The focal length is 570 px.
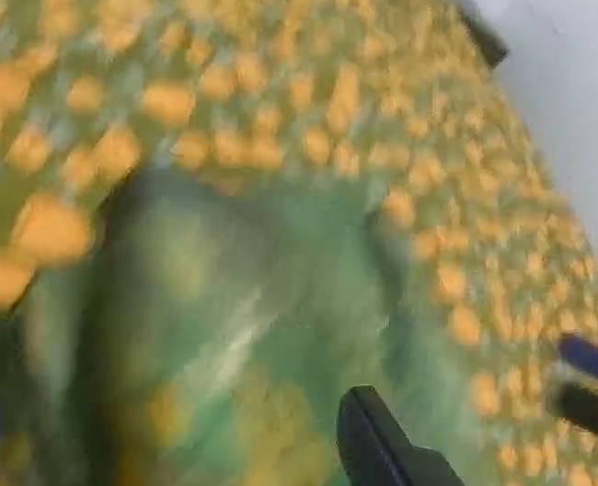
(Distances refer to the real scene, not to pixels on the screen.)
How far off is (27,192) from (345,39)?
0.611 metres

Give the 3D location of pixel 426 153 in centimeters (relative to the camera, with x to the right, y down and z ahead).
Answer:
(17.2, -11.6, 73.7)

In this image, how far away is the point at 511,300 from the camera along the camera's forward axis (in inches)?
26.47

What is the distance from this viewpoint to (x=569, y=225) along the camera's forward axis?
37.75 inches

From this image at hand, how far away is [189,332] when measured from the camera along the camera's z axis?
172 millimetres

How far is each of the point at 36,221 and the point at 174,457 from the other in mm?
207

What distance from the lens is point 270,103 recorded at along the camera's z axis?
55.8 cm

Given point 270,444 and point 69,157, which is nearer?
point 270,444

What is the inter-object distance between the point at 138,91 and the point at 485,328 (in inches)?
16.71

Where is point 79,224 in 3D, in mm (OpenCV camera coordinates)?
(-132, -12, 327)

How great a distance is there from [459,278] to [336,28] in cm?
41.8

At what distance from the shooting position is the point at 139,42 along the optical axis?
18.41 inches

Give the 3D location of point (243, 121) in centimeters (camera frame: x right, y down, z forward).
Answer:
(-4.9, -11.1, 50.9)

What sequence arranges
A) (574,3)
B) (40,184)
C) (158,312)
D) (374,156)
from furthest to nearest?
1. (574,3)
2. (374,156)
3. (40,184)
4. (158,312)

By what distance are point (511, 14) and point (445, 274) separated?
1.985 metres

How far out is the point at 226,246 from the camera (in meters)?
0.199

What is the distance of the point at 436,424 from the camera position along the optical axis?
10.26 inches

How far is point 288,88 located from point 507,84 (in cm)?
183.2

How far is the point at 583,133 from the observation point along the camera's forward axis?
181.9cm

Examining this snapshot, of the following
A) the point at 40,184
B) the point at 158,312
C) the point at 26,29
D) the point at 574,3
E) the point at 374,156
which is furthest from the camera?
the point at 574,3

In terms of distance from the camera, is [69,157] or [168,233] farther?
[69,157]

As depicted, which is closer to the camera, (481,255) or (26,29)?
(26,29)

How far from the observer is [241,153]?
47.9 cm
